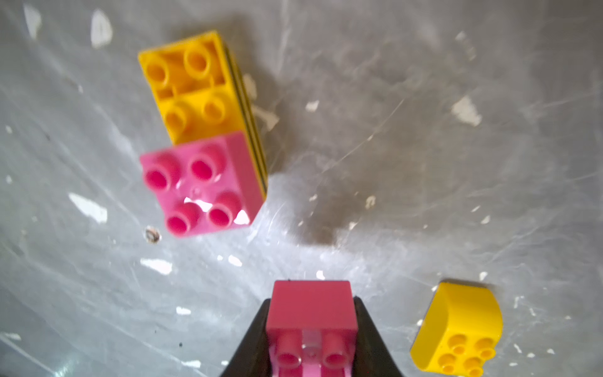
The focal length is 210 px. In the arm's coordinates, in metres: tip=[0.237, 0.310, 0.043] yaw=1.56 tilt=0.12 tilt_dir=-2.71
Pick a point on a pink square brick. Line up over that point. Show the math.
Pink square brick: pixel (311, 324)
Going straight down, the gripper lands at: (310, 310)
Error right in the picture: about 0.001 m
Error up in the picture: about 0.014 m (measured parallel to the ground, though from here the point appears below the landing spot)
Picture right, in the arm's axes = (cos(yaw), sin(yaw)) = (cos(1.56), sin(1.56)) = (0.011, 1.000)
Picture up, in the arm's axes = (-sin(yaw), cos(yaw)) = (-1.000, 0.011)
Move = error right * picture right + error up * picture up = 0.001 * (0.011, 1.000) + 0.014 * (-1.000, 0.011) = (-0.014, 0.001) m
New position = tip + move = (0.237, 0.310) + (-0.014, 0.001) = (0.223, 0.311) m
Length of the move = sqrt((-0.014)^2 + 0.001^2) = 0.014 m
Already lined up (within 0.02 m)? 0.014 < 0.02, so yes
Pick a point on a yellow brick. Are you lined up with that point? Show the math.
Yellow brick: pixel (457, 339)
Going straight down, the gripper lands at: (310, 310)
Error right in the picture: about 0.083 m
Error up in the picture: about -0.037 m
Picture right, in the arm's axes = (cos(yaw), sin(yaw)) = (cos(1.56), sin(1.56)) = (0.011, 1.000)
Picture up, in the arm's axes = (-sin(yaw), cos(yaw)) = (-1.000, 0.011)
Move = error right * picture right + error up * picture up = 0.083 * (0.011, 1.000) + (-0.037) * (-1.000, 0.011) = (0.038, 0.083) m
New position = tip + move = (0.237, 0.310) + (0.038, 0.083) = (0.275, 0.393) m
Length of the move = sqrt(0.038^2 + 0.083^2) = 0.091 m
Lined up (within 0.02 m)? 0.091 >= 0.02, so no
